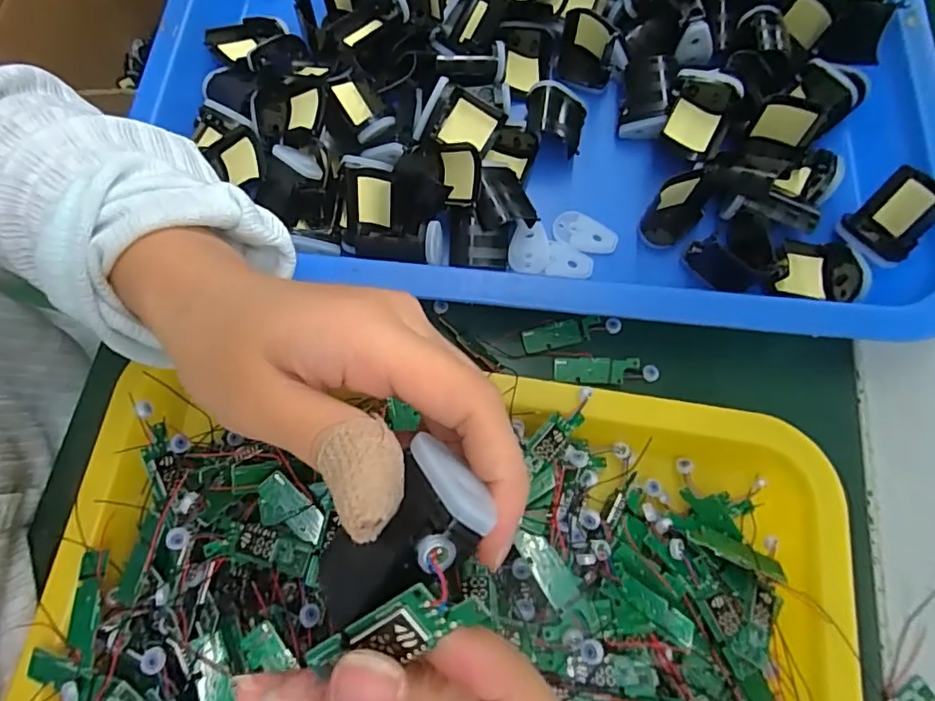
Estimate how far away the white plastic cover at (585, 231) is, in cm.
30.3
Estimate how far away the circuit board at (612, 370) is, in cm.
28.3
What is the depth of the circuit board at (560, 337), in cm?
29.1
